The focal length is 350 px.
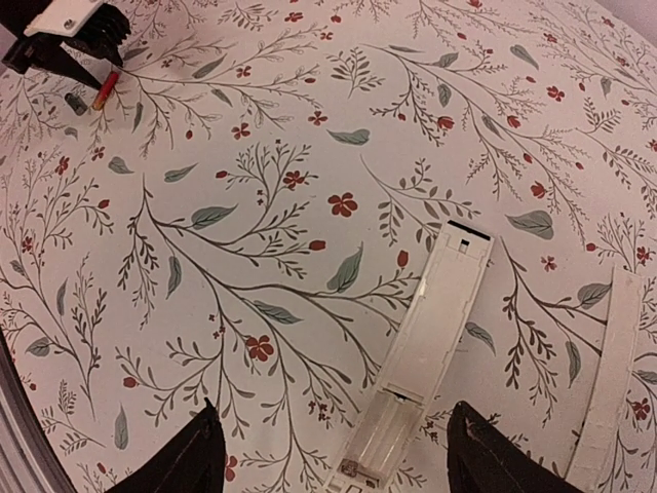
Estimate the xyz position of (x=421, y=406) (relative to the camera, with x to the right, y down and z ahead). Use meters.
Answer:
(0.043, 0.075, 0.148)

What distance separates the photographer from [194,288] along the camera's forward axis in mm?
199

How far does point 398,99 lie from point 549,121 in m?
0.117

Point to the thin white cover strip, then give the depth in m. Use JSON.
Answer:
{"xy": [618, 379], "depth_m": 0.156}

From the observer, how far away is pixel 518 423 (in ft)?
0.518

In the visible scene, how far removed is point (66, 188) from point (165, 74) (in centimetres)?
13.2

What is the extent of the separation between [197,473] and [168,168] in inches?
8.21

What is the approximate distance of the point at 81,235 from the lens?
0.220 m

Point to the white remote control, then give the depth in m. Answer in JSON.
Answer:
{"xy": [436, 329], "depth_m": 0.157}

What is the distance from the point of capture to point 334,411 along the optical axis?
17.1cm

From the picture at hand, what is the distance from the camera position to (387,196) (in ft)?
0.679

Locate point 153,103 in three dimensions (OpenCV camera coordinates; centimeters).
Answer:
(-14.8, -11.8, 25.3)

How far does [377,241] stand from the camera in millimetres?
199

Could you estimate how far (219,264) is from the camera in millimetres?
203

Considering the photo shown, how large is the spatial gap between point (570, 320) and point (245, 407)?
0.640ft

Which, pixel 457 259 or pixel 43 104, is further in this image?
pixel 43 104

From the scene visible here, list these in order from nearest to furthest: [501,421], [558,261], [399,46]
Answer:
[501,421], [558,261], [399,46]

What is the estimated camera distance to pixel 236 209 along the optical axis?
0.213m

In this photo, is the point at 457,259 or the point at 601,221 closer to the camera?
the point at 457,259
